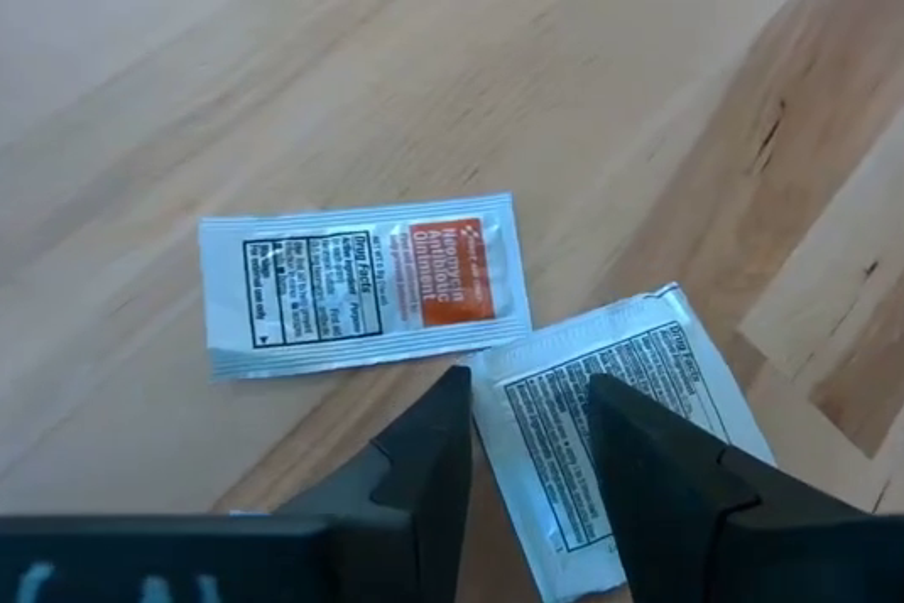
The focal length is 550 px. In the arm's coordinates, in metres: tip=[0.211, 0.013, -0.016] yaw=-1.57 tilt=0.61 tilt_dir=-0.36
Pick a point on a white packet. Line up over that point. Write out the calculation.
White packet: pixel (555, 443)
Spot straight below the gripper: (537, 405)
Offset right in the picture: about 0.001 m
Offset up in the picture: about -0.007 m
Picture right, in the arm's axes = (cos(yaw), sin(yaw)) = (cos(-1.57), sin(-1.57)) = (0.001, -1.000)
Picture up, in the arm's axes = (-sin(yaw), cos(yaw)) = (1.000, 0.001)
Move = offset right * picture right + offset up * picture up = 0.001 * (0.001, -1.000) + (-0.007) * (1.000, 0.001) = (-0.007, -0.001) m
Target = tip + move = (0.211, 0.013) + (-0.007, -0.001) = (0.204, 0.012) m
Length of the move = sqrt((-0.007)^2 + (-0.001)^2) = 0.007 m
Lined up to begin with (within 0.02 m)? 0.007 < 0.02, so yes
